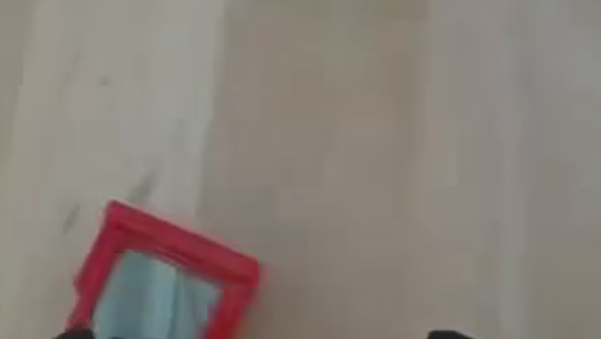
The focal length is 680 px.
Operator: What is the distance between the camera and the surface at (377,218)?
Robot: 15.5 centimeters
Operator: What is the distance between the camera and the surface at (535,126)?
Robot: 16.3 centimeters
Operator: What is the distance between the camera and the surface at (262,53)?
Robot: 16.4 centimeters
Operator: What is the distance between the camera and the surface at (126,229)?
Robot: 14.4 centimeters
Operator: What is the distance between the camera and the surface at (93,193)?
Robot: 15.3 centimeters
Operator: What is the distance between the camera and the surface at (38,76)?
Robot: 16.0 centimeters
